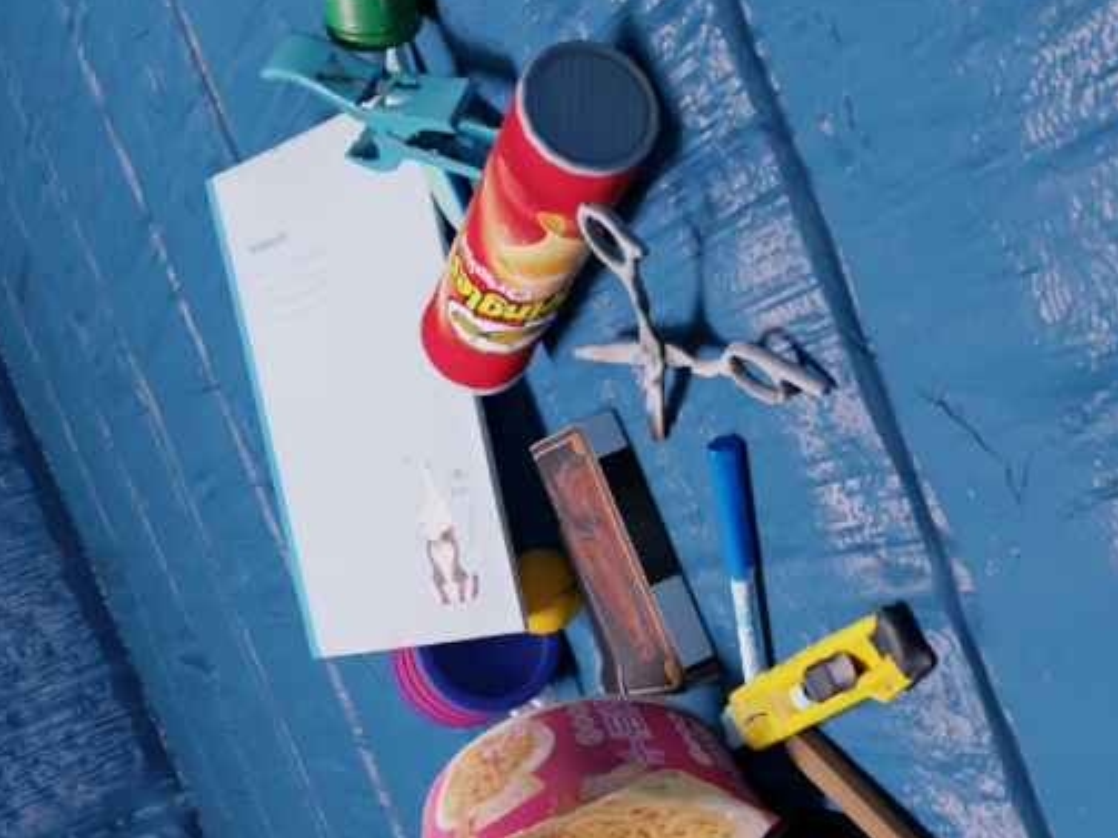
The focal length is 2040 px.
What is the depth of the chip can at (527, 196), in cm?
79.1
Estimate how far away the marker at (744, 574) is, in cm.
79.0
